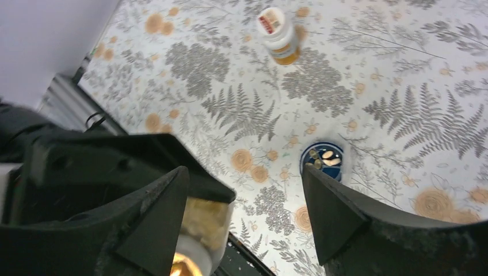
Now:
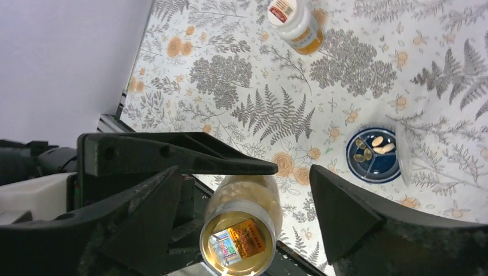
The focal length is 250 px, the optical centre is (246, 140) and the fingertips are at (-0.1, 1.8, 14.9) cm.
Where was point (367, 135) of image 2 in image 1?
[320, 148]
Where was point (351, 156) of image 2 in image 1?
[304, 163]
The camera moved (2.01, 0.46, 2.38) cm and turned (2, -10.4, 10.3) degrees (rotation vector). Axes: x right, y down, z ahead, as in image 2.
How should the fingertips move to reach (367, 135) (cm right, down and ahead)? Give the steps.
Same point in image 1: (320, 148)
Lens distortion: small
Without the rotation = (320, 148) rotated by (-2, 10.4, -10.3) degrees = (374, 139)
Disparity in x = 374 - 367 = 7 px, too small to triangulate
Depth ~ 33.6 cm
Right of the camera = (x - centre x) * depth / focal length = (367 - 246) * 33.6 / 250 = 16.3 cm
Down from the camera = (y - centre y) * depth / focal length = (135 - 140) * 33.6 / 250 = -0.7 cm
Offset = (right, down, depth) - fingertips = (16.3, -0.7, 33.6) - (-0.1, 1.8, 14.9) = (16.4, -2.5, 18.7) cm
If I closed now, would that point be between the fingertips? no
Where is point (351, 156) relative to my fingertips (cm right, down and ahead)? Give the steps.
Same point in image 1: (304, 163)
Lens distortion: small
Without the rotation = (304, 163) rotated by (-2, 10.4, -10.3) degrees = (359, 158)
Disparity in x = 359 - 351 = 8 px, too small to triangulate
Depth ~ 34.6 cm
Right of the camera ~ 14.7 cm
Down from the camera ~ 2.2 cm
Offset = (right, down, depth) - fingertips = (14.7, 2.2, 34.6) - (-0.1, 1.8, 14.9) = (14.8, 0.4, 19.7) cm
If I closed now, would that point be between the fingertips? no
